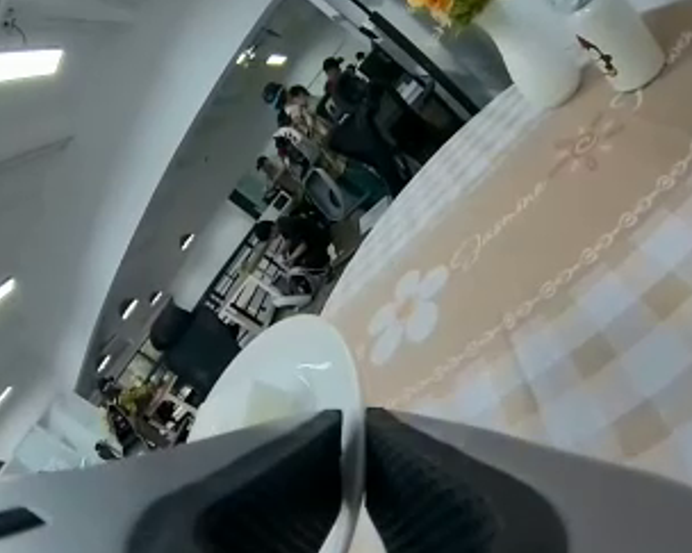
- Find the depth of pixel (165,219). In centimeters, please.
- ~400cm.
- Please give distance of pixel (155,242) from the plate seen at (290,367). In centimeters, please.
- ~467cm.
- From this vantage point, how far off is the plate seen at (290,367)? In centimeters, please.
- ~15cm.
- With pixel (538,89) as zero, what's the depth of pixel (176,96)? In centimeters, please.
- ~239cm.
